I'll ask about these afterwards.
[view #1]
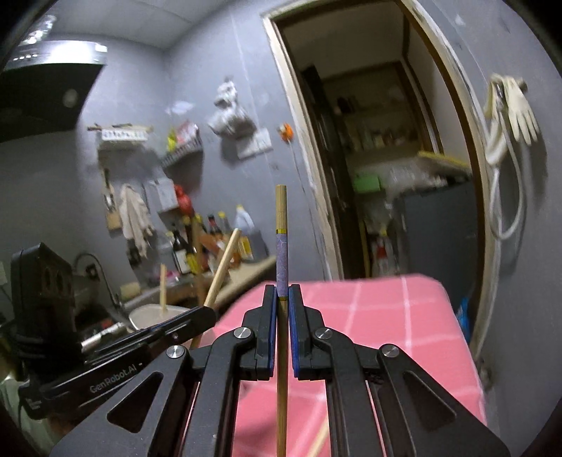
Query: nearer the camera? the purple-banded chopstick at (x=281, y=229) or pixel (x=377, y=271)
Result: the purple-banded chopstick at (x=281, y=229)
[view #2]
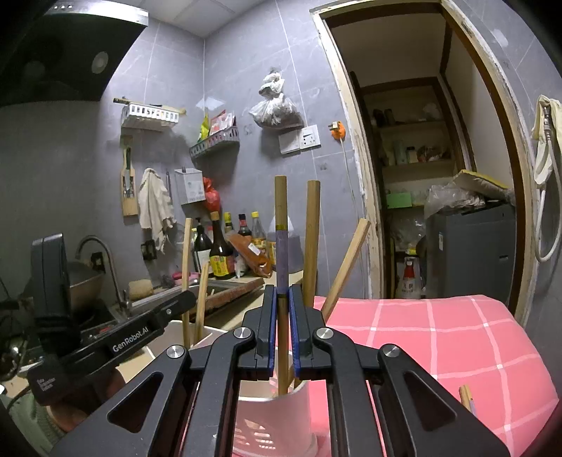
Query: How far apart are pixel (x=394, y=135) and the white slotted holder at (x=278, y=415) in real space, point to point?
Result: 2143 mm
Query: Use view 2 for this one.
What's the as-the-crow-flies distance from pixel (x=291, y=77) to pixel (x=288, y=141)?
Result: 312 mm
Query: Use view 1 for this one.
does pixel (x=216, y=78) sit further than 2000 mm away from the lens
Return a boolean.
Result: false
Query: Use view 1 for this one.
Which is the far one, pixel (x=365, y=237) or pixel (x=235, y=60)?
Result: pixel (x=365, y=237)
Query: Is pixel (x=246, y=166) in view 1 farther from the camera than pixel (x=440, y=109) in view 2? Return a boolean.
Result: false
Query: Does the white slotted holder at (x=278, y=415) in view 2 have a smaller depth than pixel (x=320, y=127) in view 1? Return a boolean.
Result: true
